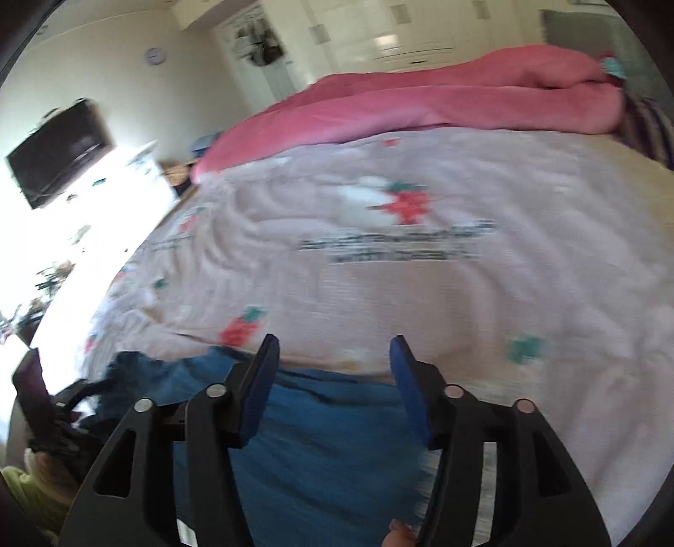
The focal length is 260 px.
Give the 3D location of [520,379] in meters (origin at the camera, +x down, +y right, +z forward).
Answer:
(0.075, 0.137, 0.144)

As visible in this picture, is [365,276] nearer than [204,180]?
Yes

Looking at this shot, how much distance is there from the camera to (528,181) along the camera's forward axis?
11.06 inches

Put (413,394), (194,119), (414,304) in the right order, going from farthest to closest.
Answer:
(194,119) → (414,304) → (413,394)

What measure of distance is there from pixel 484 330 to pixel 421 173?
0.289 m

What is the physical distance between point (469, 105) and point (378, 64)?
212.8 centimetres

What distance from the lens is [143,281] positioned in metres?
0.509

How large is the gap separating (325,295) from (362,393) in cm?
13.2

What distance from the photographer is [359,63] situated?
1.849 m

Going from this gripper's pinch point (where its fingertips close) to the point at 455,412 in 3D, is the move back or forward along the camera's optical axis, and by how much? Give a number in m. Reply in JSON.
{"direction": "back", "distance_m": 0.065}

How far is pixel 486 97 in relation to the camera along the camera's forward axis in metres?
0.432

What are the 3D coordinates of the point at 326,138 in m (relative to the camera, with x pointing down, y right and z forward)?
(-0.369, -0.022, 0.617)

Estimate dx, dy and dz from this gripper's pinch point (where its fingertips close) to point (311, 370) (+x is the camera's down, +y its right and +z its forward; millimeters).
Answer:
(44, -21, 86)

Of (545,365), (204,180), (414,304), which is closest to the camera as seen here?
(545,365)

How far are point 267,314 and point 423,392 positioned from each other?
25.4 centimetres

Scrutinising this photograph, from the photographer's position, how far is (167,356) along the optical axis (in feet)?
1.022

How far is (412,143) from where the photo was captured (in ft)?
1.536

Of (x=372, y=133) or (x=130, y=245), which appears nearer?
(x=372, y=133)

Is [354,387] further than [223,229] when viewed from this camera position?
No

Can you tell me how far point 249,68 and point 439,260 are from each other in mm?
3633

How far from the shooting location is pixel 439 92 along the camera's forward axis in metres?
0.470

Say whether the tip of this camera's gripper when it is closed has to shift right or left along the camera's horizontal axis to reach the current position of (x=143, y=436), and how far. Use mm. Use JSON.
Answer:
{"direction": "left", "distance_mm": 55}

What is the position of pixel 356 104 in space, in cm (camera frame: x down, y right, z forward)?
(-45.1, 5.6, 56.1)

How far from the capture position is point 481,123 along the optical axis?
451 mm

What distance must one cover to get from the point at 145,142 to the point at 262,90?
184.1 cm

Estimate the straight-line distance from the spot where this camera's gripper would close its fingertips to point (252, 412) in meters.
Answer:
0.062

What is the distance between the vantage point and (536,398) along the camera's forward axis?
0.421 ft
